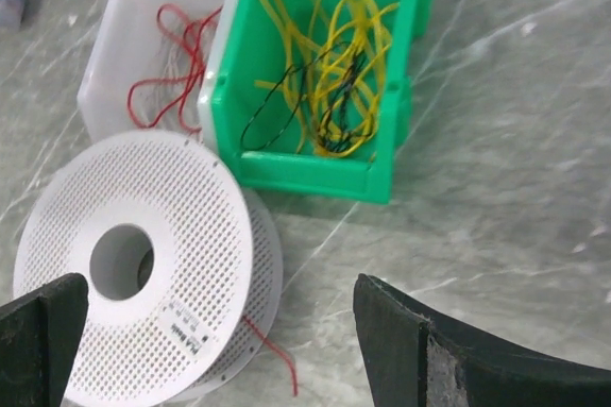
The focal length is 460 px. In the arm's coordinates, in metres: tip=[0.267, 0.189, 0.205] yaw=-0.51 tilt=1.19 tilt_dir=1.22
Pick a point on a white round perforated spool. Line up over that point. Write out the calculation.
White round perforated spool: at (145, 188)
Going straight down, the gripper lands at: (334, 327)
Error right in the picture ≈ -0.117 m
Error up in the picture ≈ 0.096 m
Picture right, in the arm's axes = (cos(yaw), sin(yaw)) = (cos(-0.51), sin(-0.51)) = (0.873, -0.488)
Picture up, in the arm's axes = (-sin(yaw), cos(yaw)) = (0.488, 0.873)
Move = error right · picture right + error up · picture up = -0.117 · (0.873, -0.488) + 0.096 · (0.488, 0.873) = (-0.055, 0.141) m
Target = tip + move = (0.267, 0.189) + (-0.055, 0.141) = (0.212, 0.330) m
Distance to move = √((-0.055)² + 0.141²) = 0.151 m
Already lined up (within 0.02 m)? 0.151 ≥ 0.02, so no
